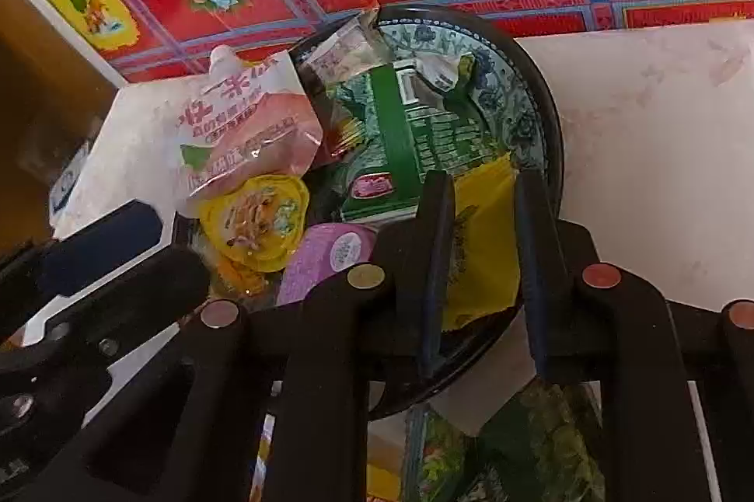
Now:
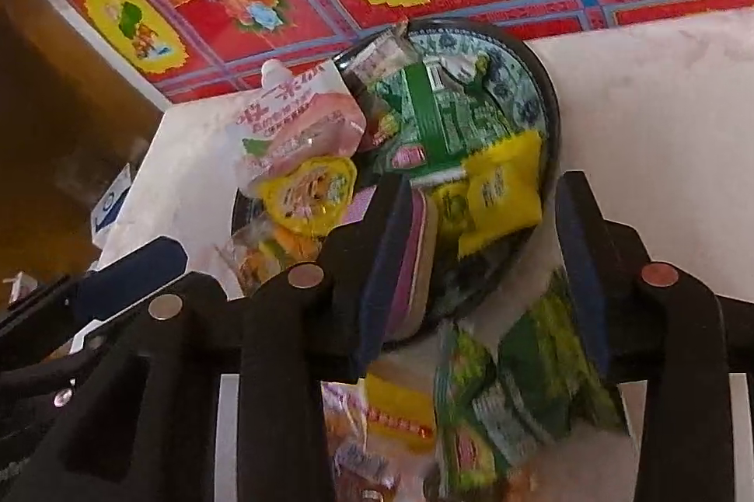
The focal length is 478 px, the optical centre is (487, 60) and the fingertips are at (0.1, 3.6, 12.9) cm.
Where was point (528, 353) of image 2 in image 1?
[516, 450]
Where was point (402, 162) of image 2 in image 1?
[364, 192]
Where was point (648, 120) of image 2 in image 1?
[659, 144]
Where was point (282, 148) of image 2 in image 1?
[223, 161]
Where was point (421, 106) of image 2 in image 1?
[389, 121]
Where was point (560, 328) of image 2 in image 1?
[559, 426]
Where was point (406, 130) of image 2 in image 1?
[370, 150]
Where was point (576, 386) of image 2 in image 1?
[578, 498]
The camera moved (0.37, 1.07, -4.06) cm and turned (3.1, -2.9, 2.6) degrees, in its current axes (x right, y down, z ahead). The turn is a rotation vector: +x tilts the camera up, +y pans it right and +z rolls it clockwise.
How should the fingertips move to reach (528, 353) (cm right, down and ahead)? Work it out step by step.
Same point in image 1: (516, 450)
Lens distortion: too large to triangulate
Depth by eye ≈ 12.0 cm
Right of the camera ≈ 1.2 cm
Down from the camera ≈ 8.5 cm
Offset = (right, down, depth) - fingertips = (1.2, 8.5, 12.0) - (0.1, 3.6, 12.9) = (1.1, 4.9, -0.9) cm
Between the fingers? no
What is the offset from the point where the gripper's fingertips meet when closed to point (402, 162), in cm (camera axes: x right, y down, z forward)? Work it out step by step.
Same point in image 1: (364, 192)
Lens distortion: small
Corrected for the turn = (364, 192) rotated by (-3.1, 2.9, -2.6) degrees = (394, 224)
Parallax in y = 224 - 162 = 62 px
Pixels from centre = 224 - 60 = 164 px
Depth = (focal length · move down - pixels from centre · move ahead) / parallax = (478 · 1.07 - 164 · (-4.06)) / 62 = (511.46 - (-665.84)) / 62 = 1177.3 / 62 = 19.0 cm
Right of the camera ≈ -3.5 cm
Down from the camera ≈ 4.2 cm
Offset = (right, down, depth) - fingertips = (-3.5, 4.2, 19.0) - (0.1, 3.6, 12.9) = (-3.6, 0.6, 6.1) cm
Between the fingers? no
